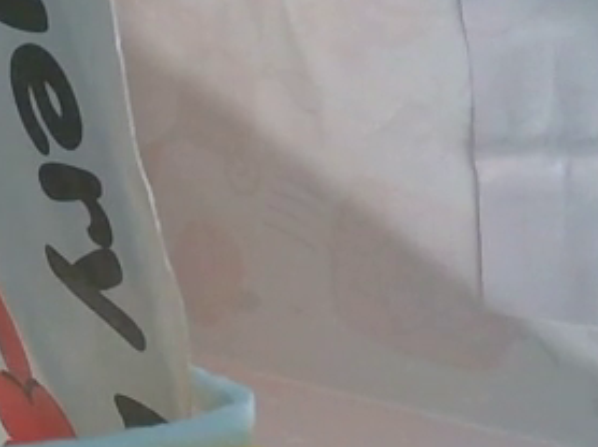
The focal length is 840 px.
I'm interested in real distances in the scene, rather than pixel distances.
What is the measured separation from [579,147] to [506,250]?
3.0cm

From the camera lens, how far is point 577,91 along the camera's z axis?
0.607 ft

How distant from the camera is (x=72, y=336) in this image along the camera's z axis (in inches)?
3.89

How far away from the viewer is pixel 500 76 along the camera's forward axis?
197 millimetres

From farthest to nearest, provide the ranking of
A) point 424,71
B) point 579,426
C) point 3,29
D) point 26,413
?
point 424,71, point 579,426, point 26,413, point 3,29

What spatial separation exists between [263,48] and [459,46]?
0.202 ft

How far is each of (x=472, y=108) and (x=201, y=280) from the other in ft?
0.36

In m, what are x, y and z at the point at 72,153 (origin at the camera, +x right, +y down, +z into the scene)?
(-0.025, -0.008, 0.088)

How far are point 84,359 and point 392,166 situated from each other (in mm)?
135

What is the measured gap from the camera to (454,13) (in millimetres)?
201

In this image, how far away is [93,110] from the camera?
0.08m

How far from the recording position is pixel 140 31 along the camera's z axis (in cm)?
26.9

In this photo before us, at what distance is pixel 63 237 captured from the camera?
0.10 metres

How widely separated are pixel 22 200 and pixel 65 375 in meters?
0.02

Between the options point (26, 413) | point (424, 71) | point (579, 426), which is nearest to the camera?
point (26, 413)

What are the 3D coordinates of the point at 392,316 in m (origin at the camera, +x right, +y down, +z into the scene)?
(0.024, 0.024, 0.225)

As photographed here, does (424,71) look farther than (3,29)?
Yes

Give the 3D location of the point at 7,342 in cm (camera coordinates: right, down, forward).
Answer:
(-4.0, 1.7, 11.3)

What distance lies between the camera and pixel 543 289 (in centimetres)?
19.7

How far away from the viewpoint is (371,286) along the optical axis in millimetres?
230

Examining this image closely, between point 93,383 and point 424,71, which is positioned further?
point 424,71

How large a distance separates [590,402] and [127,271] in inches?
5.14
